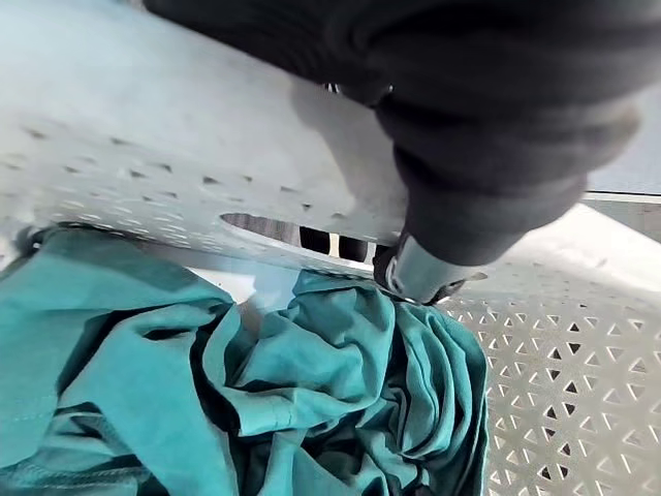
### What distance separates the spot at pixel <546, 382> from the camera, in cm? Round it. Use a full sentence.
The estimated depth of the spot at pixel <546, 382> from the camera is 21 centimeters.

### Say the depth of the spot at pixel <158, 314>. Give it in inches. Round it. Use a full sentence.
From the lens, the spot at pixel <158, 314> is about 5 inches away.

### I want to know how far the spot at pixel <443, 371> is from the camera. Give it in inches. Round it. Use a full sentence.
The spot at pixel <443, 371> is at a depth of 7 inches.

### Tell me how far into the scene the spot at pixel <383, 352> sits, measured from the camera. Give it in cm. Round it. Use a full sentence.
The camera sees the spot at pixel <383, 352> at a depth of 17 centimeters.

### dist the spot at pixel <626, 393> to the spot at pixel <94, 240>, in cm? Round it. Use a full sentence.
Measured point to point, the spot at pixel <626, 393> and the spot at pixel <94, 240> are 29 centimeters apart.

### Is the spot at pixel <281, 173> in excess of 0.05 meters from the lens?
yes

